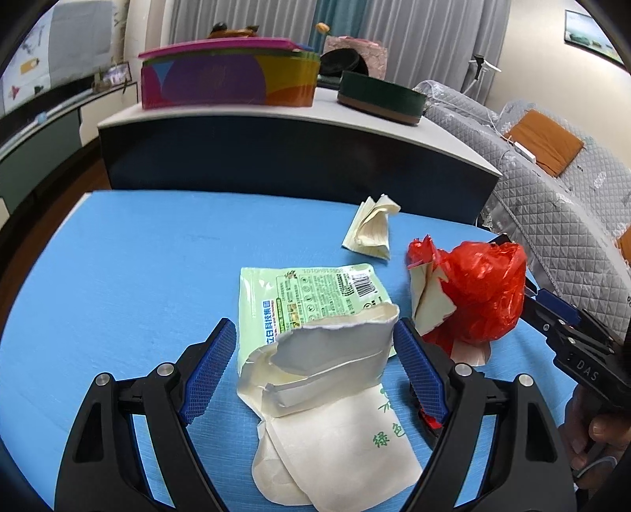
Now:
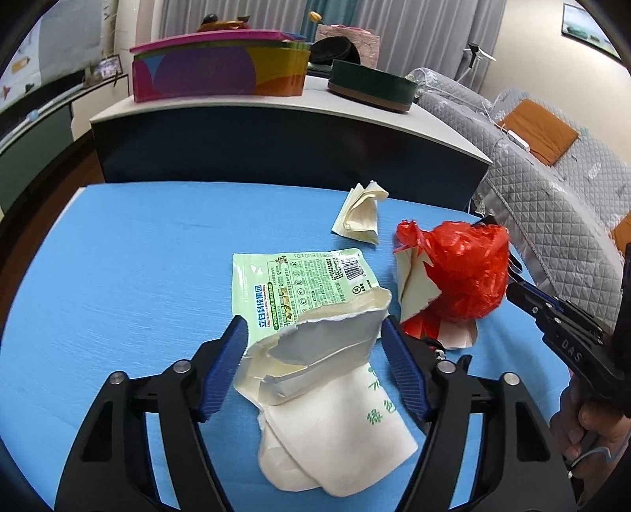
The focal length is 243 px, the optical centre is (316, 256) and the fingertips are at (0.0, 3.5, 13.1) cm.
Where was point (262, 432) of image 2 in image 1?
[259, 441]
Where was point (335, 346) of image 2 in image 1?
[339, 358]
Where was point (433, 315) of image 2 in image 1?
[447, 334]
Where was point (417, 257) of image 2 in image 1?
[432, 272]
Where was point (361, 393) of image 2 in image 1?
[369, 415]
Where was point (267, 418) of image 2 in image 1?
[268, 428]
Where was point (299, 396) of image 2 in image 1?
[304, 411]
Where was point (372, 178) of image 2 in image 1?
[382, 192]
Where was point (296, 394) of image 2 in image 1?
[300, 408]
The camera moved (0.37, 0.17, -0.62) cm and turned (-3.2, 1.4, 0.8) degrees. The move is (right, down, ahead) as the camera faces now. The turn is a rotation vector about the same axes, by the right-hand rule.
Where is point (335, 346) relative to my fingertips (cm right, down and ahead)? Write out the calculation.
Same point in image 1: (339, 358)
Lens distortion: small
Without the rotation = (339, 358) rotated by (3.2, -1.4, -0.8) degrees = (334, 342)
Shift in y = 342 - 346 = -4 px, too small to triangulate
Depth ~ 11.6 cm
Right of the camera ~ 1.0 cm
Down from the camera ~ 4.5 cm
Offset = (right, down, depth) - fingertips = (1.0, 4.5, 11.6) - (0.0, 3.5, 13.1) = (1.0, 1.0, -1.5) cm
If I closed now, would that point be between the fingertips? yes
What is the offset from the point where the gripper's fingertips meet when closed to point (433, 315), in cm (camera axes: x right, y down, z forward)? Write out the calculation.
Same point in image 1: (447, 334)
Lens distortion: too large to triangulate
Depth ~ 18.8 cm
Right of the camera ~ 10.1 cm
Down from the camera ~ 5.1 cm
Offset = (right, down, depth) - fingertips = (10.1, 5.1, 18.8) - (0.0, 3.5, 13.1) = (10.1, 1.6, 5.7) cm
If I closed now, would that point be between the fingertips? no
